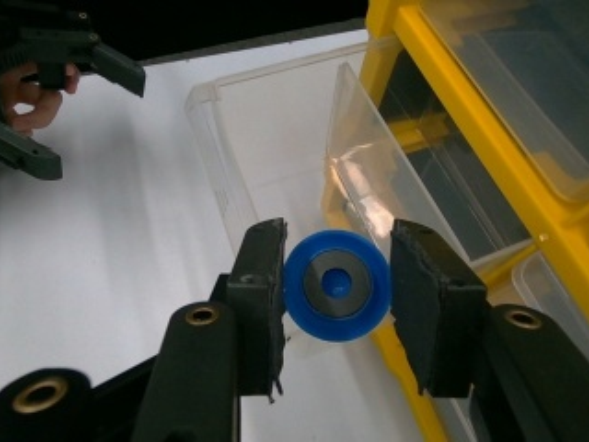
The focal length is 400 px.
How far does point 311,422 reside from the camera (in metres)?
0.29

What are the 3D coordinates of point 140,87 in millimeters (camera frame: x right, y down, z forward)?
(-116, -101, 301)

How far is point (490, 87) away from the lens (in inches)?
5.95

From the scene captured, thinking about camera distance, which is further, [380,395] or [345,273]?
[380,395]

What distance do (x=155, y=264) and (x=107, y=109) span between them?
18.5 centimetres

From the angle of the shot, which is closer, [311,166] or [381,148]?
[381,148]

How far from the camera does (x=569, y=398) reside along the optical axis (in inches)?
1.93

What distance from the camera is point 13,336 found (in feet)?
1.01

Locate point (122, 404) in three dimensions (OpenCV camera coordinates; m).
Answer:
(-0.027, 0.028, 0.062)

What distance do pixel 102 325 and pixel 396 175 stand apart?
26.2 centimetres

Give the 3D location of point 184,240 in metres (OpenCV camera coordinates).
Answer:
(-0.097, 0.017, 0.355)

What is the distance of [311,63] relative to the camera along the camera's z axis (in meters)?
0.19

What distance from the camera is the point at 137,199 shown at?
369 millimetres

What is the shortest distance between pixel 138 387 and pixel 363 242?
0.175 feet

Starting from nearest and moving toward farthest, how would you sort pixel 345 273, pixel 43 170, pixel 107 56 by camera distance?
pixel 345 273, pixel 43 170, pixel 107 56

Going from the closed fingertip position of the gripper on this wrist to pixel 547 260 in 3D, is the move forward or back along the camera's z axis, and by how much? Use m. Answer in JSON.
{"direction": "forward", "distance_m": 0.027}

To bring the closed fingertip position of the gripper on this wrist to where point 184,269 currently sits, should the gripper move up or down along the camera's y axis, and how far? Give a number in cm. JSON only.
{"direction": "down", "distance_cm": 3.5}

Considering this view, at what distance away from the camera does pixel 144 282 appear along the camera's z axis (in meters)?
0.33

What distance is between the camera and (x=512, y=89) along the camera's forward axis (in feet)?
0.47

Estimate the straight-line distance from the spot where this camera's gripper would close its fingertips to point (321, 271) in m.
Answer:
0.02

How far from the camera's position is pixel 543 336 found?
62mm

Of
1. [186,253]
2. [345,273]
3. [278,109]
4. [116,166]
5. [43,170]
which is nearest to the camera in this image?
[345,273]

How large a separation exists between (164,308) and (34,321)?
0.328 feet

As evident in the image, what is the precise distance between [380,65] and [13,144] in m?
0.21

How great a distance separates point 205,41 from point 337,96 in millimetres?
1276

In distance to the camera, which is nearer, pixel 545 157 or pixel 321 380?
pixel 545 157

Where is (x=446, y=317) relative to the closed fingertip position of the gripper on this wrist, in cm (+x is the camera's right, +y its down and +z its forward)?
(1.7, 1.0, -4.2)
